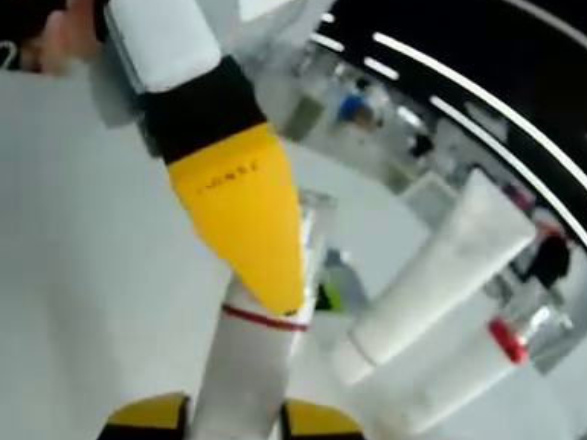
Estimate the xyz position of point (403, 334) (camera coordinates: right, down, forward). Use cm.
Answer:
(8.2, 8.0, 21.6)

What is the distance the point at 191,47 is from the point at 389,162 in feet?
9.006

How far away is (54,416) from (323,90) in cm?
340.6

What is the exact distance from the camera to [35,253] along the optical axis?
0.162 meters

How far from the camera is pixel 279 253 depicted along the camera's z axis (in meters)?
0.077

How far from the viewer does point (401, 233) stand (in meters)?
0.738

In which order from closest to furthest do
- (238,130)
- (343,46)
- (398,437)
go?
(238,130), (398,437), (343,46)

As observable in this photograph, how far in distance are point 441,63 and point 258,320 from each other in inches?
193.37

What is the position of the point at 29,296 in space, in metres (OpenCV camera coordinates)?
(-0.151, 0.042, 0.137)

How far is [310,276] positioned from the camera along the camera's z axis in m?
0.091

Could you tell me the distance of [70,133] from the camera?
298mm

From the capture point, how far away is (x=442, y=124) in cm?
405.3

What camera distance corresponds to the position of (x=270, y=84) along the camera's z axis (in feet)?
11.696

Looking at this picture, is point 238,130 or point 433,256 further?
point 433,256

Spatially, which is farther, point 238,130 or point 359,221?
point 359,221

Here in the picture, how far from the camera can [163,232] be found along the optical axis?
25.9 cm

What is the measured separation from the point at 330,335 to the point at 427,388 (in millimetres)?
104
